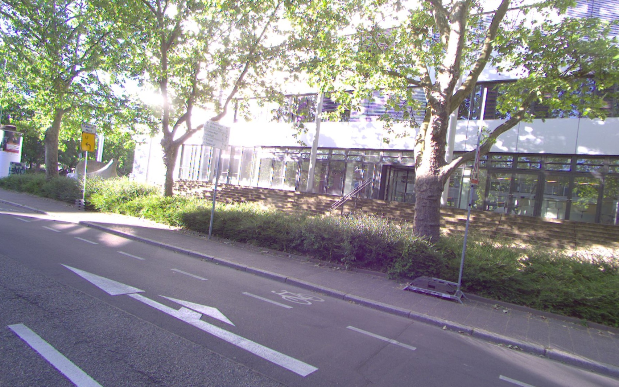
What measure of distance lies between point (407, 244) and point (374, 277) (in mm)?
1066

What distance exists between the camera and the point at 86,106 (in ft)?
68.2

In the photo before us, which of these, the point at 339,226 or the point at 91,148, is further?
the point at 91,148

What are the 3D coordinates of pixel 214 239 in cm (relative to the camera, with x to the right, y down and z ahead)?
(-302, 141, 1144)

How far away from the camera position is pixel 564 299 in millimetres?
6479

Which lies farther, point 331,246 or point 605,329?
point 331,246

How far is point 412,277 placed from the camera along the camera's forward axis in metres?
7.98

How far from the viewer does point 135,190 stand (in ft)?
51.0

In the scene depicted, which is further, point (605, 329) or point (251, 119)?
point (251, 119)

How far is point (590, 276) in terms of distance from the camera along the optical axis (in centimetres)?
708

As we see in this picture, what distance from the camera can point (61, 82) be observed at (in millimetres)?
16721

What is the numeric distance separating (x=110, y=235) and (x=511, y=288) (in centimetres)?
1062

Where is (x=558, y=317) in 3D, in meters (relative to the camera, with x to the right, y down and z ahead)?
(4.59, 2.20, 6.41)

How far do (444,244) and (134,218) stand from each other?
449 inches

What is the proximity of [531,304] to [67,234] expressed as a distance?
11.2 meters

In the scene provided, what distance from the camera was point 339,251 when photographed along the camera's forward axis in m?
9.01

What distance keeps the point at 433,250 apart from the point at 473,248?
3.68 ft

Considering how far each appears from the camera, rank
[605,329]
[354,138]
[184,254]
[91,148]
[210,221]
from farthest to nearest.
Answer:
[354,138] > [91,148] > [210,221] > [184,254] > [605,329]

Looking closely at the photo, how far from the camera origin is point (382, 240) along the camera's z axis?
8.60m

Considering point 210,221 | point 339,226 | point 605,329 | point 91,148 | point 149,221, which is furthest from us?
point 91,148

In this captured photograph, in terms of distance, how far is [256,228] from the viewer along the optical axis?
425 inches

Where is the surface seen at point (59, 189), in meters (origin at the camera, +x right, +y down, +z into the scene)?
(-11.97, -0.17, 17.40)

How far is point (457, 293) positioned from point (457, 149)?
47.9 feet
